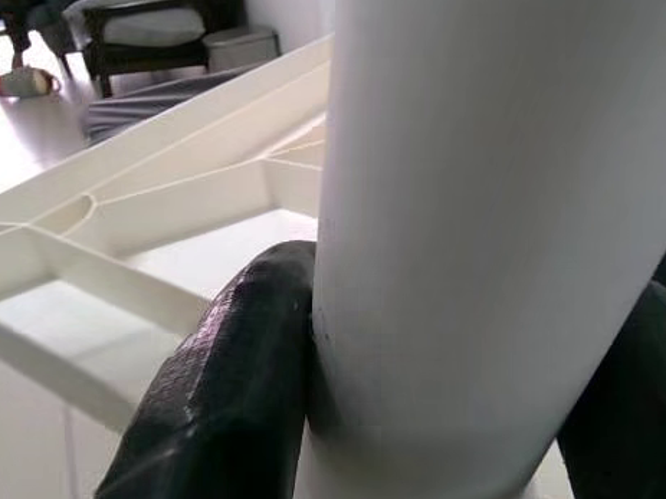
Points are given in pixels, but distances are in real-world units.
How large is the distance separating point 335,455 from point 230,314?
0.022 meters

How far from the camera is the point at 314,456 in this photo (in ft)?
0.253

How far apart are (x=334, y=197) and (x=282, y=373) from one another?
19 mm

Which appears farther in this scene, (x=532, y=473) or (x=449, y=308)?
(x=532, y=473)

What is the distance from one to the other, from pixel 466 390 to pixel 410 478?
17 millimetres

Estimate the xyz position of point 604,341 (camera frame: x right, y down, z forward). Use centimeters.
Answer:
(2.9, 1.0, 6.0)

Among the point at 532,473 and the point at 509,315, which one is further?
the point at 532,473

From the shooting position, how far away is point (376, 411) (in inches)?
2.55

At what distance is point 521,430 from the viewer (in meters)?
0.064

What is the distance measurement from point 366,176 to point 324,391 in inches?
1.12

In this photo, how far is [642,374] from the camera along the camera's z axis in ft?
0.196

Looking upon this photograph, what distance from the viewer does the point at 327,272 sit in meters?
0.063

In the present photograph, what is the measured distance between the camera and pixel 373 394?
2.51 inches

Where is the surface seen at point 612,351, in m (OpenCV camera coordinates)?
(0.032, 0.012, 0.065)

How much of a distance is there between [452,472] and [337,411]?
15 millimetres

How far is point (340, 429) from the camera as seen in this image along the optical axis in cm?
7.0

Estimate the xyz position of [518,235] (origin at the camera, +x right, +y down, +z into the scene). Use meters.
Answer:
(0.016, -0.001, 0.050)

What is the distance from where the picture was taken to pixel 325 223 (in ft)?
0.203

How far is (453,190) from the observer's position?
5.0 cm
